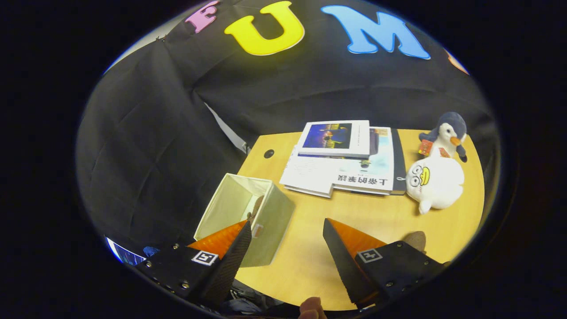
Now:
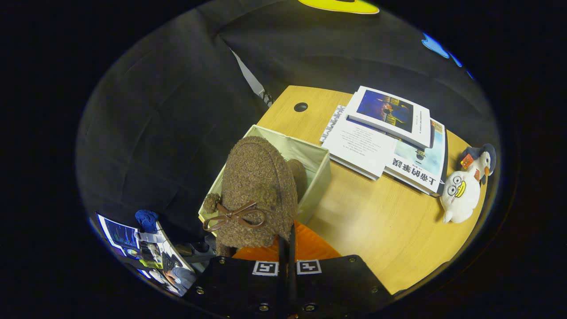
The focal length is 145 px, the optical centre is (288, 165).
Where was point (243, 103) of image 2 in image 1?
[227, 157]
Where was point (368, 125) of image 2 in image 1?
[313, 155]
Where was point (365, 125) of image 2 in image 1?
[312, 155]
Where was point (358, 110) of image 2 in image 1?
[303, 146]
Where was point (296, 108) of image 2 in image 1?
[265, 155]
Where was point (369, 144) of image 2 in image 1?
[316, 169]
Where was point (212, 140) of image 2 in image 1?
[205, 190]
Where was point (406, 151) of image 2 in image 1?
[350, 165]
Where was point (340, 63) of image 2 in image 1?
[291, 108]
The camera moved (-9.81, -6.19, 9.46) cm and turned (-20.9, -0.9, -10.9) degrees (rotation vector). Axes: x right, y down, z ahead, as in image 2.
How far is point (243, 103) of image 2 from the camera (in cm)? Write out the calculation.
In image 1: (227, 157)
Lens distortion: too large to triangulate
Estimated depth ≈ 85.7 cm
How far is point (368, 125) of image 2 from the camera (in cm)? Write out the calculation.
In image 1: (313, 155)
Lens distortion: too large to triangulate
Estimated depth ≈ 32.8 cm
